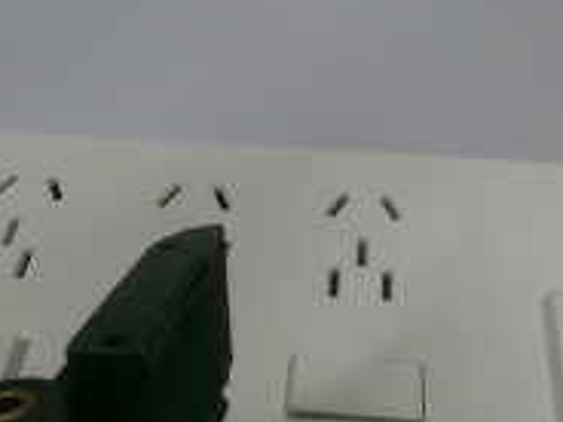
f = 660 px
Of the power strip at <313, 279> and the point at <371, 71>, the camera is farther from the point at <371, 71>.
